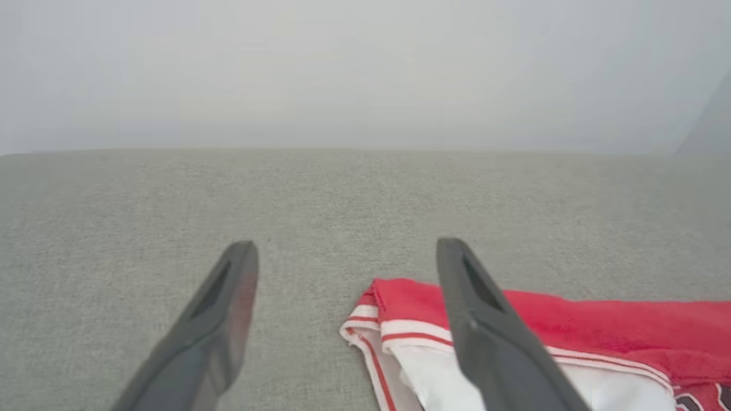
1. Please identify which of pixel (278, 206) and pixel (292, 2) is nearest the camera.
pixel (278, 206)
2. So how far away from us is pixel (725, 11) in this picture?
24.2 in
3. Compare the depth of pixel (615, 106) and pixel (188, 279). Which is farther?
pixel (615, 106)
